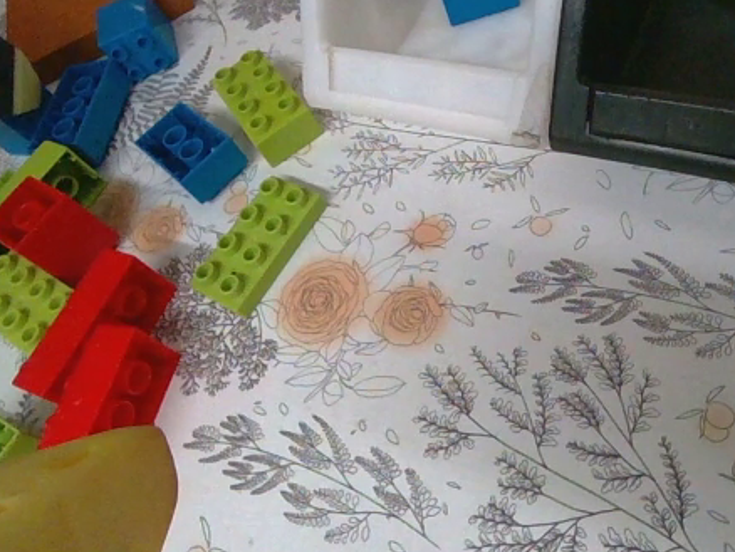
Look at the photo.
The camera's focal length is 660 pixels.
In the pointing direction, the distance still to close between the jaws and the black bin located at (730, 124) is 0.149 m.
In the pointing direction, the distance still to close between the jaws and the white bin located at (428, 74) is 0.205 m.
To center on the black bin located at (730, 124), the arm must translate right.
